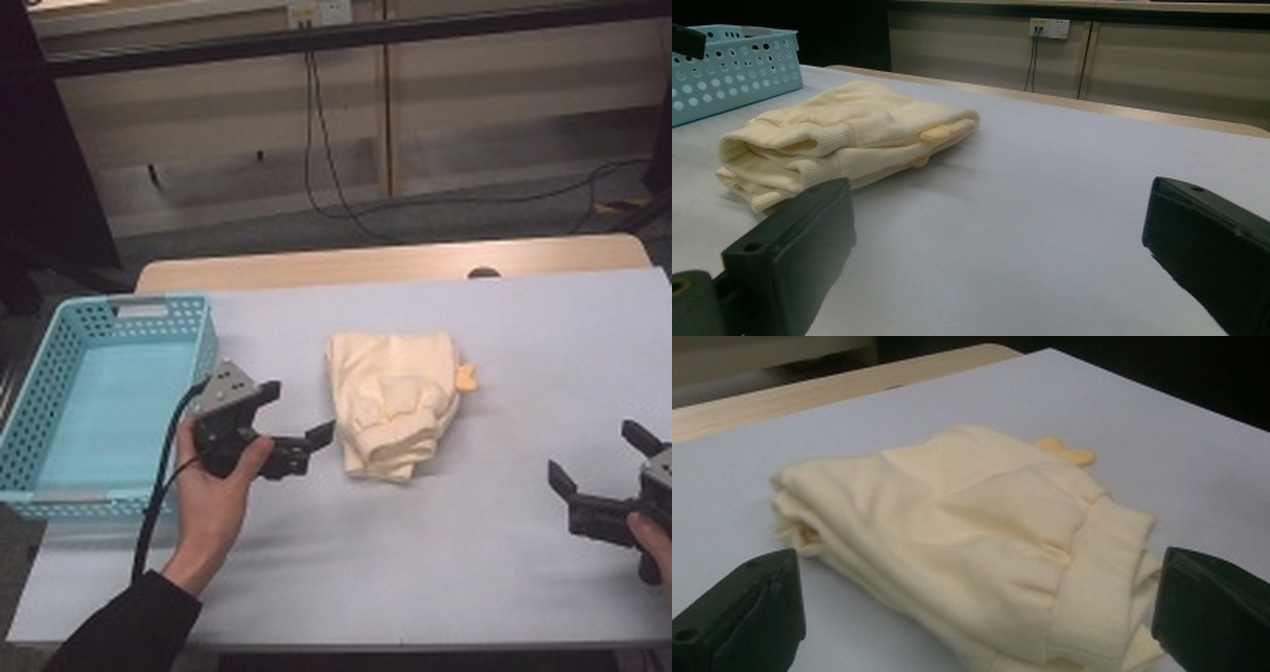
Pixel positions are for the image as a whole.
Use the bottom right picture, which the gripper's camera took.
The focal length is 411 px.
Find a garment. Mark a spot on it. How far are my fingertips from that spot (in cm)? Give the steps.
Where the fingertips would meet: pixel (971, 568), depth ≈ 11.4 cm
Garment: pixel (980, 550), depth ≈ 18.3 cm
Forward = object depth − fingertip depth = 18.3 − 11.4 = 6.9 cm
Right of the fingertips ≈ 1.0 cm
Down from the fingertips ≈ -0.4 cm
Total distance = √(forward² + right² + down²) = √(6.9² + 1.0² + (-0.4)²) = 7.0 cm
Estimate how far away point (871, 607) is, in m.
0.22
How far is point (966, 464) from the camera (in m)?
0.27
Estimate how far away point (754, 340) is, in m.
1.36
